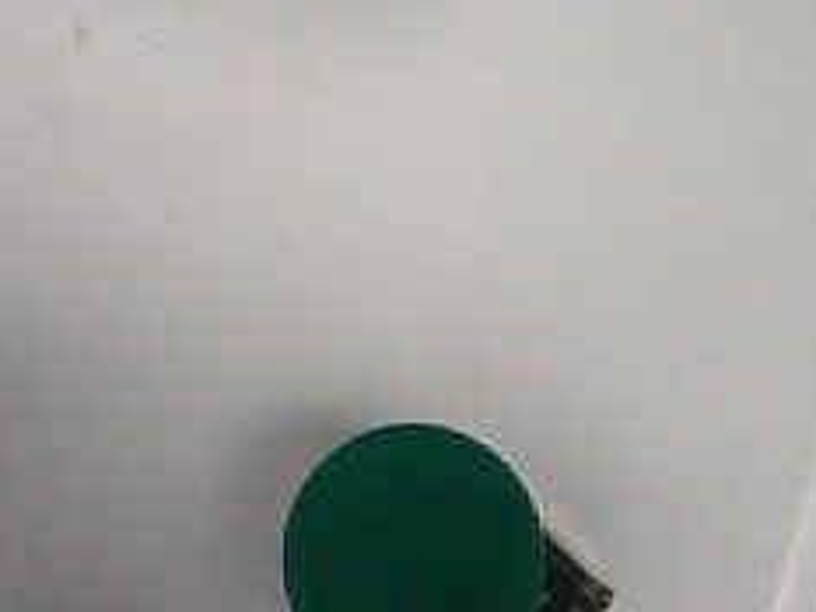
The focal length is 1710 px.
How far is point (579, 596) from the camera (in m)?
0.279
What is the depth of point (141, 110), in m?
0.357
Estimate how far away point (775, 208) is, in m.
0.318
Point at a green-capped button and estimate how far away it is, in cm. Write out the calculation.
Pixel: (415, 536)
Endpoints: (285, 557), (544, 557)
Span in the image = 544 − 285 = 259 px
Actual span ≈ 3.7 cm
Distance = focal length × actual span / span in the image = 1710 × 3.7 / 259 = 24.4 cm
